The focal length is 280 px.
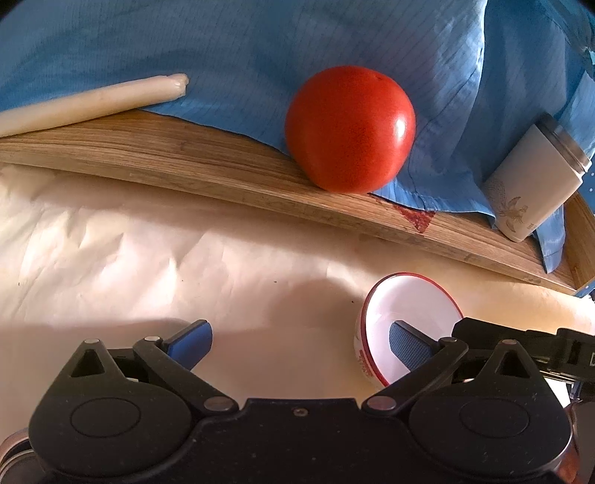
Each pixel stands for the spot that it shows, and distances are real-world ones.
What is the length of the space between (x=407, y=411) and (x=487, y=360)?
0.05 metres

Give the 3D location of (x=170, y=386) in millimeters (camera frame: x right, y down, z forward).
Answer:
(-36, 36, 66)

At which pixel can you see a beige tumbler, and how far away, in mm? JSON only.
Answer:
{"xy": [531, 186], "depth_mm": 160}

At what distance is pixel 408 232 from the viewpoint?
0.529 feet

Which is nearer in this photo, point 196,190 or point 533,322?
point 196,190

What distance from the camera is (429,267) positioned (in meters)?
0.22

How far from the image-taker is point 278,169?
154 millimetres

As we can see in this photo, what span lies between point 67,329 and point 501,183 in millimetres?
341

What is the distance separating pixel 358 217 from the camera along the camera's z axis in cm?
15.5

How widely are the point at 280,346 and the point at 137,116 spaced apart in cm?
18.1

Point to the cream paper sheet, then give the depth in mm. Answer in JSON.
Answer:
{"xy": [149, 261], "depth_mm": 166}

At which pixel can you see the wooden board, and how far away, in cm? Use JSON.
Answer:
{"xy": [167, 156], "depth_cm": 13.7}

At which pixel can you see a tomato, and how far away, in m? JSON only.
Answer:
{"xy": [349, 129], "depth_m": 0.118}

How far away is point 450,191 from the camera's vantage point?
186 millimetres

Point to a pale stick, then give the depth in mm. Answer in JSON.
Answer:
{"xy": [85, 102], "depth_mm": 119}

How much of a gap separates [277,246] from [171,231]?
77 millimetres

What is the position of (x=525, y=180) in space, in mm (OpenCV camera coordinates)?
(182, -62, 164)

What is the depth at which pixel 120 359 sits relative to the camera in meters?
0.08

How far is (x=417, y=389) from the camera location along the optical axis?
0.06m

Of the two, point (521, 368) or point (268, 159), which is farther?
point (268, 159)

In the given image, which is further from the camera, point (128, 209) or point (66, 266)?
point (128, 209)

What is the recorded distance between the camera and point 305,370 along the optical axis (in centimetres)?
16.1

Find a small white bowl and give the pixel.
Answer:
[409,316]
